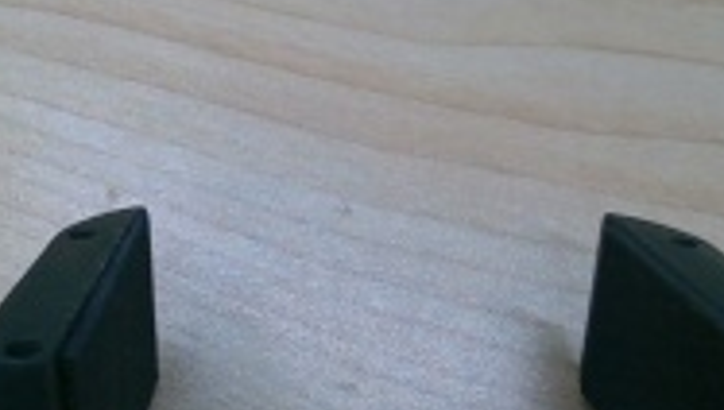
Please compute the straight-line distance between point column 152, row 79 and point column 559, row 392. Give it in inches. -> 3.0
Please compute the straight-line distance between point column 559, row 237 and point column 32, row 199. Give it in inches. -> 3.0
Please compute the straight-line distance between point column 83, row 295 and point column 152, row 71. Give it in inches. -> 2.7
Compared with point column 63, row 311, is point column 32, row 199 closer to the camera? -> no
